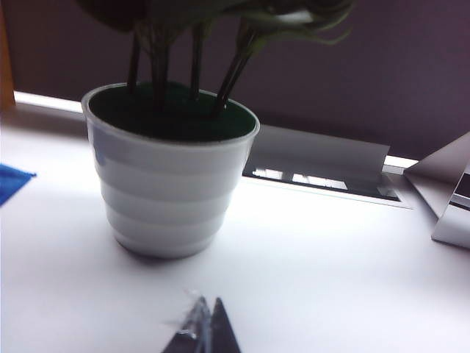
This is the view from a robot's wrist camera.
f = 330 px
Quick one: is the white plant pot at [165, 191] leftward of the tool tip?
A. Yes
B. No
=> A
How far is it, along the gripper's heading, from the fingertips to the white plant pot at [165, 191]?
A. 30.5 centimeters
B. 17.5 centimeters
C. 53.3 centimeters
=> B
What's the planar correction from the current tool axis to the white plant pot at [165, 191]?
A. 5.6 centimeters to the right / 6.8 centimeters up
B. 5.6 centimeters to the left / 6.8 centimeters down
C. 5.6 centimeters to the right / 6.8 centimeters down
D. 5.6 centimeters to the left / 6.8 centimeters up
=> B
